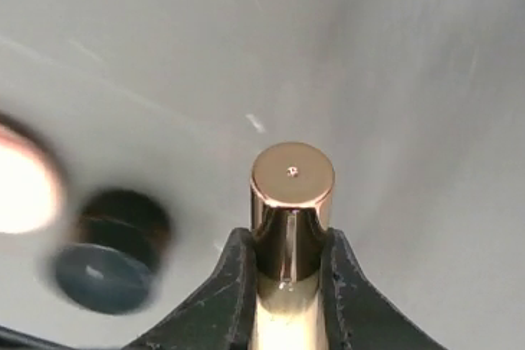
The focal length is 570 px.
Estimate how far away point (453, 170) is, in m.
0.219
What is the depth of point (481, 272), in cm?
25.5
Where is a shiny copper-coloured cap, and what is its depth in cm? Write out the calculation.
Position in the image: (291, 175)
Edges: (251, 207), (329, 217)
Size in pixels = √((329 - 251)² + (217 - 207)²) = 79 px
Physical size ≈ 1.6 cm
Depth = focal length · physical size / size in pixels = 570 · 1.6 / 79 = 11.5 cm
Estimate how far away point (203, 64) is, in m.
0.197
